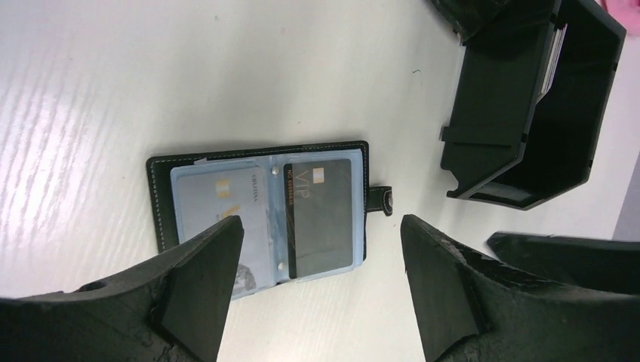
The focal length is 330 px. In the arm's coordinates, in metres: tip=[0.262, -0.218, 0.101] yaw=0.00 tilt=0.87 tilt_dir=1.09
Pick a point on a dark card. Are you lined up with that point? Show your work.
Dark card: at (316, 180)
Where the gripper would land if lowered vertically: (262, 195)
Gap right in the picture ≈ 0.040 m
Gap up in the picture ≈ 0.007 m
Picture right, in the arm's axes = (cos(yaw), sin(yaw)) = (cos(0.00), sin(0.00)) = (1.000, 0.000)
Picture up, in the arm's axes = (-sin(yaw), cos(yaw)) = (0.000, 1.000)
Move = gap right × picture right + gap up × picture up = 0.040 × (1.000, 0.000) + 0.007 × (0.000, 1.000) = (0.040, 0.007) m
Goal = tip + move = (0.262, -0.218) + (0.040, 0.007) = (0.302, -0.211) m
Distance to move = √(0.040² + 0.007²) = 0.041 m
Lined up (within 0.02 m)? 0.041 ≥ 0.02, so no
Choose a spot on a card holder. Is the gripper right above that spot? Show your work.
Card holder: at (294, 188)
Where the gripper would land if lowered vertically: (262, 195)
Gap right in the picture ≈ 0.023 m
Gap up in the picture ≈ 0.002 m
Picture right, in the arm's axes = (cos(yaw), sin(yaw)) = (cos(0.00), sin(0.00)) = (1.000, 0.000)
Picture up, in the arm's axes = (-sin(yaw), cos(yaw)) = (0.000, 1.000)
Move = gap right × picture right + gap up × picture up = 0.023 × (1.000, 0.000) + 0.002 × (0.000, 1.000) = (0.023, 0.002) m
Goal = tip + move = (0.262, -0.218) + (0.023, 0.002) = (0.285, -0.216) m
Distance to move = √(0.023² + 0.002²) = 0.023 m
Lined up (within 0.02 m)? 0.023 ≥ 0.02, so no
